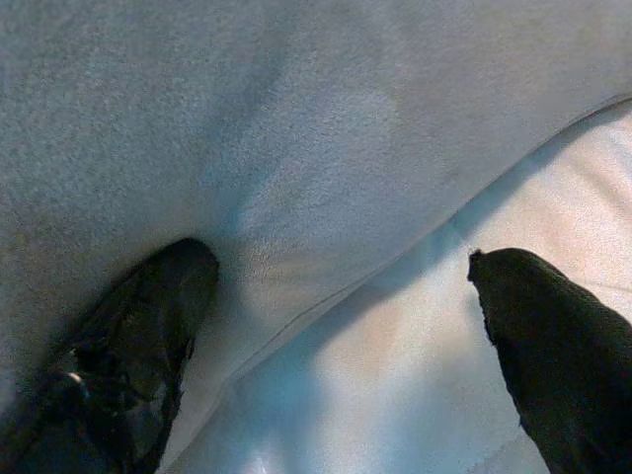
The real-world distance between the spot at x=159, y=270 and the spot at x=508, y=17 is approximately 10.7 centimeters.
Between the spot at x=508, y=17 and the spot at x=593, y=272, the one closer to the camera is the spot at x=508, y=17.
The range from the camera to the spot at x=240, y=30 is 6.8 centimeters.
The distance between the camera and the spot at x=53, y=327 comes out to 7.1 centimeters.
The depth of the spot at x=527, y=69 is 12.1 centimeters.
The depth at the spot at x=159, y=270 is 7.6 centimeters.
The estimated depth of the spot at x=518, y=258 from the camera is 8.9 centimeters.
